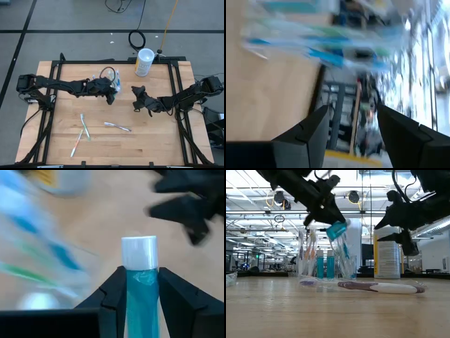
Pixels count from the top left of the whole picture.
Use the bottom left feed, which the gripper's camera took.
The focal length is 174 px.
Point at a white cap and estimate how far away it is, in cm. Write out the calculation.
Location: (140, 251)
Edges: (122, 253), (157, 252)
Span in pixels = sqrt((157 - 122)^2 + (253 - 252)^2) = 35 px
Actual span: about 2.1 cm
Distance = focal length * actual span / span in pixels = 174 * 2.1 / 35 = 10.4 cm
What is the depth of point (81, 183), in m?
0.354
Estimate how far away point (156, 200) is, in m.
0.417
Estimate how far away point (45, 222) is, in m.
0.301
